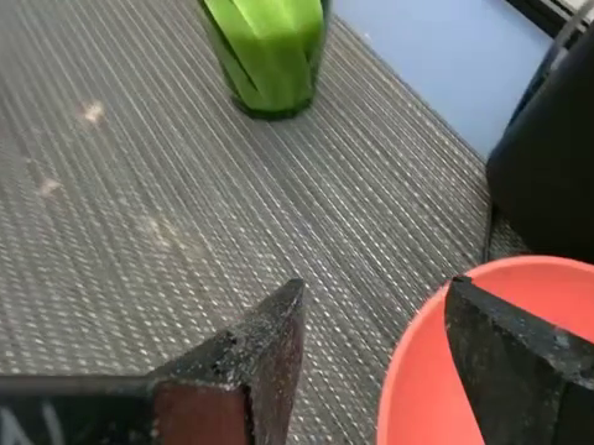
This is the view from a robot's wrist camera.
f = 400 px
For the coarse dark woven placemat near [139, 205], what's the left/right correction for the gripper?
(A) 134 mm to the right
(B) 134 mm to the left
B
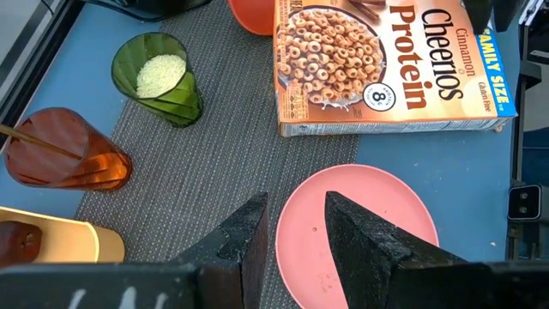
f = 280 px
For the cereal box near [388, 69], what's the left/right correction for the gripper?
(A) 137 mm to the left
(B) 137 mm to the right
B
